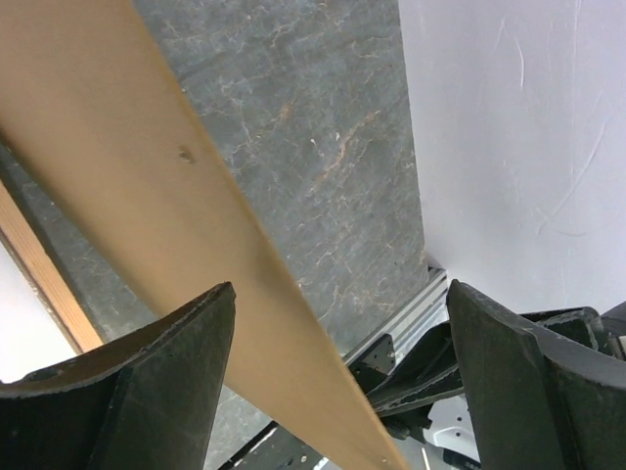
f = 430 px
Q1. Assess if the surface at x=217, y=347 is at a larger distance from the camera than the surface at x=498, y=392. Yes or no?
A1. Yes.

Q2. Depth reading at the surface at x=464, y=123 in centimetres? Number only.
A2. 67.9

Q3. Depth comparison between the surface at x=465, y=116 and the surface at x=23, y=182: which is farther?
A3. surface at x=465, y=116

Q4. Camera distance of the surface at x=370, y=380 in centimetres? Number only.
A4. 63.4

Q5. I want to know how far the surface at x=440, y=355 is from the camera. Measure in centimetres. Number only.
A5. 22.3

Q6. In the actual world, the surface at x=217, y=347 is how far from the surface at x=370, y=380 in centimetres? Number only.
A6. 55.1

